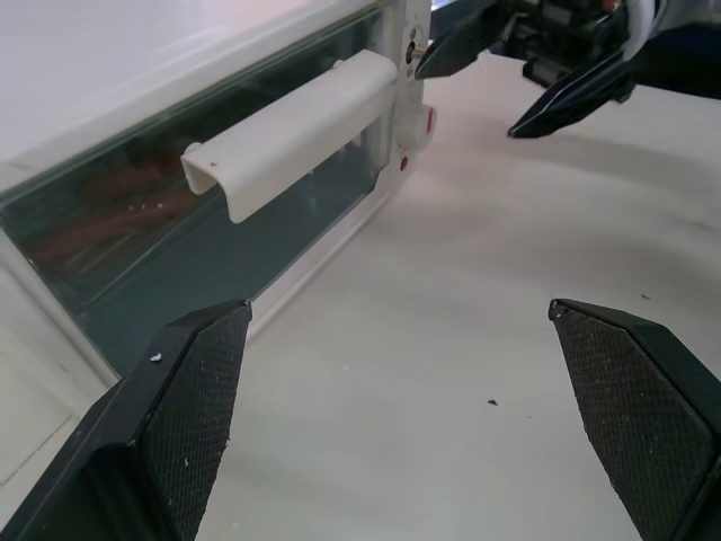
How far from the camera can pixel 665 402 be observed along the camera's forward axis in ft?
0.218

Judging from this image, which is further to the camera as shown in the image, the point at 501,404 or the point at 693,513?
the point at 501,404

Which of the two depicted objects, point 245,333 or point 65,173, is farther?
point 65,173

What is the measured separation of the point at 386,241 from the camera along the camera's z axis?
368 mm

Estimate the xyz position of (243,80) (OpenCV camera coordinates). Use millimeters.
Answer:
(-54, -88, 202)

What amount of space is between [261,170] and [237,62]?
5.4 centimetres

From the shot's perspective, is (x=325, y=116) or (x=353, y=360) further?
(x=353, y=360)

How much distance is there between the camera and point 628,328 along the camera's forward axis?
0.077m

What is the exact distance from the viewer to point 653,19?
0.211 metres

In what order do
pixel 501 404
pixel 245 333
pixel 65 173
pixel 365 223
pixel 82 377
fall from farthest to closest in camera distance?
pixel 365 223
pixel 501 404
pixel 82 377
pixel 65 173
pixel 245 333

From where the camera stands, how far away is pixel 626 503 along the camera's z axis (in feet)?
0.243

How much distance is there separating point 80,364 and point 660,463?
220mm

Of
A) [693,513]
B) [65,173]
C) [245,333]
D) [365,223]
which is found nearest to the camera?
[693,513]

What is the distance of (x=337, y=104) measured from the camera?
0.210 metres

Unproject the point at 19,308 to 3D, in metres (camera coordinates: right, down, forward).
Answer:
(-0.127, 0.013, 0.163)

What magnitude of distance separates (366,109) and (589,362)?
0.180 meters

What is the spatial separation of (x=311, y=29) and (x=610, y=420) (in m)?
0.219

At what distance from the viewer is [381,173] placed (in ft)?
1.175

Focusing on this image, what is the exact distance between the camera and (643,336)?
0.247ft

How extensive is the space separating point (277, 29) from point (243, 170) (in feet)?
0.267

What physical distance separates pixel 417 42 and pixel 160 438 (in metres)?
0.307

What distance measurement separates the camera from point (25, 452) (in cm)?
25.4

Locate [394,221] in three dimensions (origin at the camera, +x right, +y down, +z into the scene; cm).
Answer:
(2.9, -4.4, 38.5)
